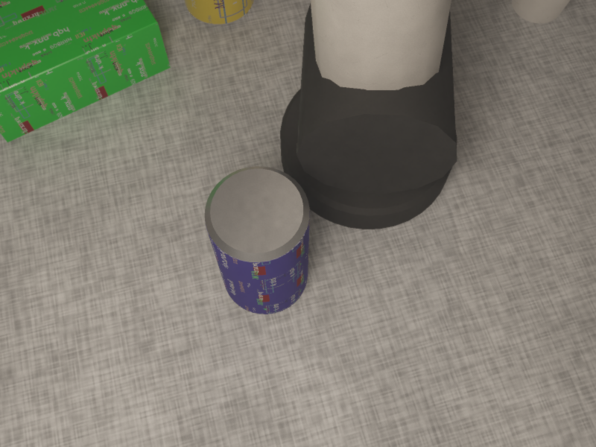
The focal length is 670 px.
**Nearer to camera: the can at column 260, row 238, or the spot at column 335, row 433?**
can at column 260, row 238

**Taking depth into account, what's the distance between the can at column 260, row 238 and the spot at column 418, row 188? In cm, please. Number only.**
16.5

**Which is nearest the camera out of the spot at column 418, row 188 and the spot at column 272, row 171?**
spot at column 272, row 171

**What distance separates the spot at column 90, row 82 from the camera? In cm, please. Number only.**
57.0

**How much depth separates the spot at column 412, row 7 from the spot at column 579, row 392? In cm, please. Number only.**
13.8

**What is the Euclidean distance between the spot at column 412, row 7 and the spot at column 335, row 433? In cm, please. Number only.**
29.5

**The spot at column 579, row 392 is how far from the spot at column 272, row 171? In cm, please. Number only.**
27.9

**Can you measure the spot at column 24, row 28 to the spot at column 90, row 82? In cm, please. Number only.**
6.5

